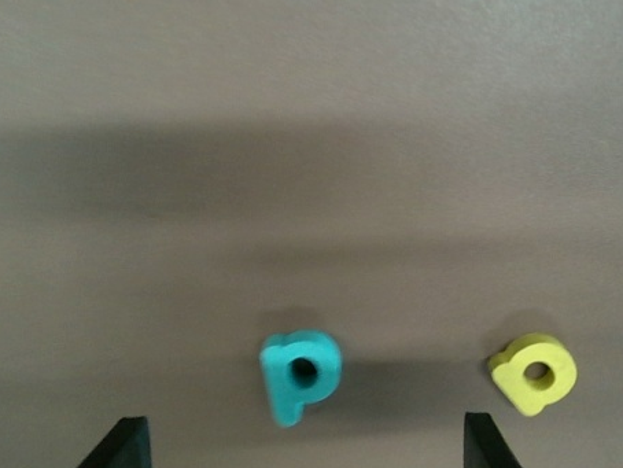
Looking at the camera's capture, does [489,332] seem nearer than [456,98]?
No

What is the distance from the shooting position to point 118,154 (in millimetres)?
167

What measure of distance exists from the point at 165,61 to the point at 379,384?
127 mm

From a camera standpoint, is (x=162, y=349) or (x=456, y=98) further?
(x=162, y=349)

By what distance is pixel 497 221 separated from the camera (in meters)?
0.17

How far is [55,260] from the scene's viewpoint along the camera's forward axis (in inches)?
7.04

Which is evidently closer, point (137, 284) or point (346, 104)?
point (346, 104)

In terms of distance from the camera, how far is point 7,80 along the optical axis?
0.532 feet

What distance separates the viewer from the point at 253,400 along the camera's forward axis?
7.52 inches

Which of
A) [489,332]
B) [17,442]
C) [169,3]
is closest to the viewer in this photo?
[169,3]

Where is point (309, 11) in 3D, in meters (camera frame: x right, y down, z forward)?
(0.000, -0.064, 0.151)

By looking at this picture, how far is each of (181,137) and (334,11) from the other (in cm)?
5.9

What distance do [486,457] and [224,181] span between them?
0.11m

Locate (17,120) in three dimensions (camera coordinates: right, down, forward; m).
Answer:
(-0.089, -0.035, 0.166)

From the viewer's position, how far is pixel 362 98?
6.20 inches

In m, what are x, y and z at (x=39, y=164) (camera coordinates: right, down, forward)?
(-0.084, -0.022, 0.169)

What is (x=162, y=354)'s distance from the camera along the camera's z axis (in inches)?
7.38

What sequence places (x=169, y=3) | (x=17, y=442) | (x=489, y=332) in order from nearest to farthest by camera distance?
(x=169, y=3), (x=489, y=332), (x=17, y=442)

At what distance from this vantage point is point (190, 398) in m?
0.19

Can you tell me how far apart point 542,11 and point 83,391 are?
0.20m

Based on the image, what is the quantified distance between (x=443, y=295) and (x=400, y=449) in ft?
0.20

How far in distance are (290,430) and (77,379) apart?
0.08 m

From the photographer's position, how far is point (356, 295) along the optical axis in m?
0.18
